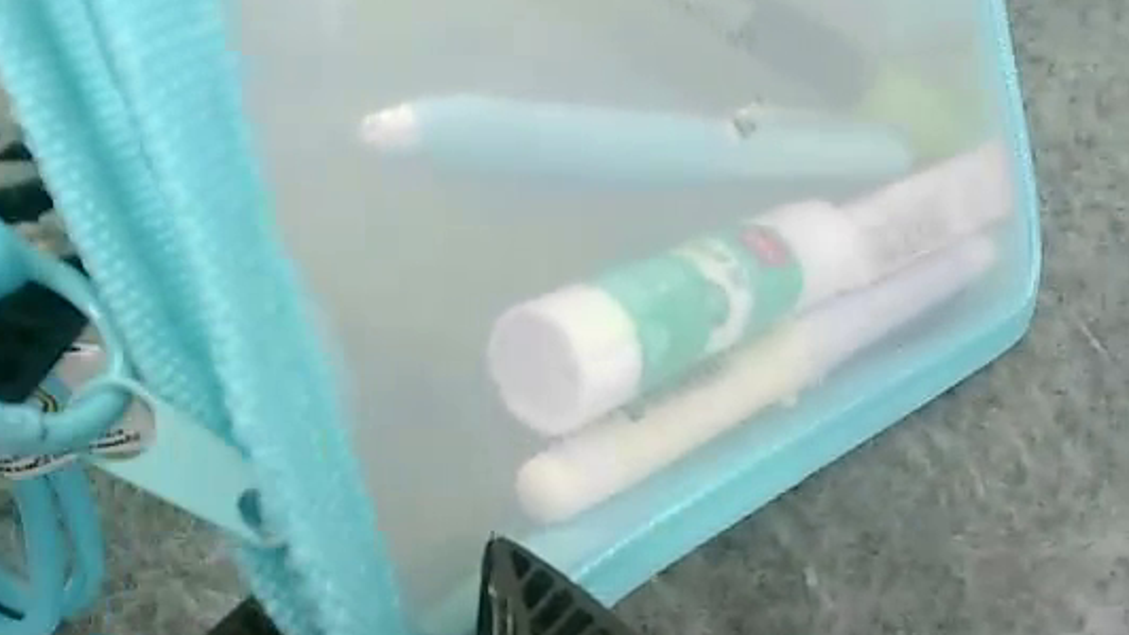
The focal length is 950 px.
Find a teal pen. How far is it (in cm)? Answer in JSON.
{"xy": [472, 132], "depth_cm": 15.9}
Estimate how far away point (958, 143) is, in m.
0.22
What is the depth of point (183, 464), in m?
0.10
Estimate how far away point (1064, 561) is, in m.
0.22
